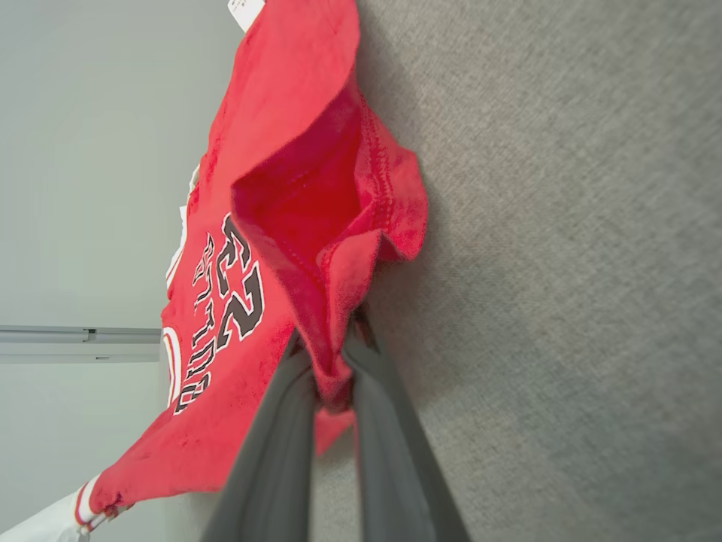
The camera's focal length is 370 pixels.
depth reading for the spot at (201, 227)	33.1 cm
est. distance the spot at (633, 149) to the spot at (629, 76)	1.7 cm
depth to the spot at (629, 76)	8.9 cm
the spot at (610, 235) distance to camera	9.4 cm
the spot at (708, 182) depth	8.1 cm
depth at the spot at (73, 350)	95.3 cm
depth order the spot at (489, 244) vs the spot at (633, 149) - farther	the spot at (489, 244)
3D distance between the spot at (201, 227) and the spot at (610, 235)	31.6 cm
